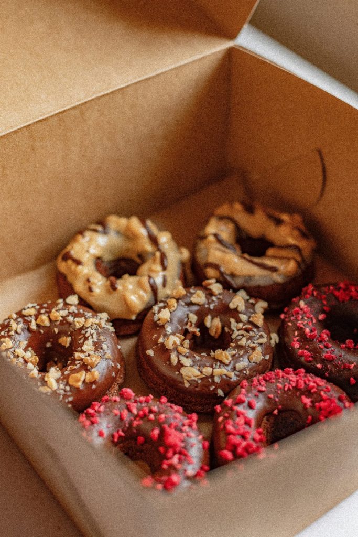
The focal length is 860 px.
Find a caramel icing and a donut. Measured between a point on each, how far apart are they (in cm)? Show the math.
Caramel icing: pixel (118, 247), depth: about 55.7 cm
Donut: pixel (271, 411), depth: about 46.3 cm
Offset across the image: about 12.8 cm
Depth offset = 55.7 - 46.3 = 9.4 cm
Total distance = sqrt(offset across the image^2 + depth offset^2) = sqrt(12.8^2 + 9.4^2) = 15.9 cm
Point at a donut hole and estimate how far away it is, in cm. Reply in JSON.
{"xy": [282, 425], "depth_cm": 46.4}
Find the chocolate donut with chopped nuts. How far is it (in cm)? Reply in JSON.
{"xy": [203, 345], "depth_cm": 53.3}
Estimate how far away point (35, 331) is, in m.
0.501
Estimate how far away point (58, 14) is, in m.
0.513
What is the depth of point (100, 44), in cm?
51.2
